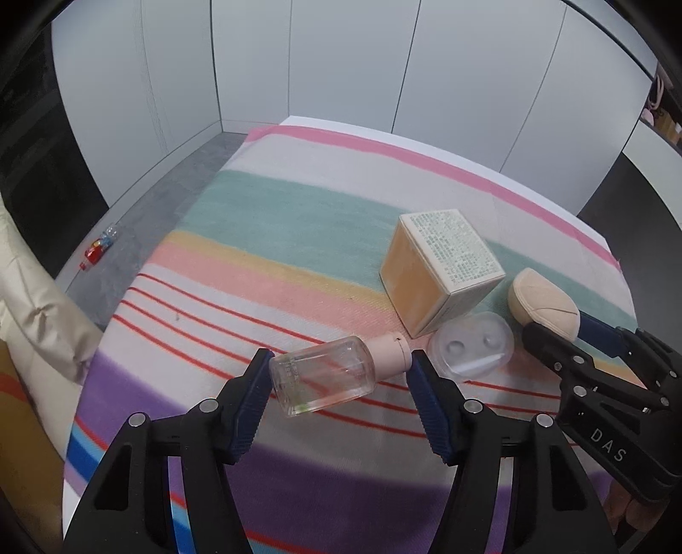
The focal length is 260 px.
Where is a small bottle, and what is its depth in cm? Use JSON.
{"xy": [342, 370], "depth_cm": 10.1}
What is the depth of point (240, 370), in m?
0.129
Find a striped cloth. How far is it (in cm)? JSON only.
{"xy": [273, 260], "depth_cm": 16.7}
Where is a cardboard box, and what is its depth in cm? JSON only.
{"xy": [439, 268], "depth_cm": 11.2}
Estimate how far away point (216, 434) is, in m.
0.063
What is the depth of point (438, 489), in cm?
10.3
